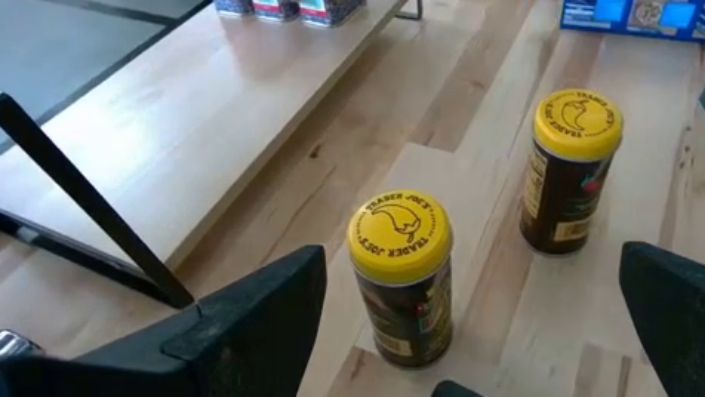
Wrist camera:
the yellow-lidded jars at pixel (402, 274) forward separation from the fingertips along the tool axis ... 8.8 cm.
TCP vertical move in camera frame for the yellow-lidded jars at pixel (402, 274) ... Down.
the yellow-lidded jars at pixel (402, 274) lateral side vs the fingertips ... Left.
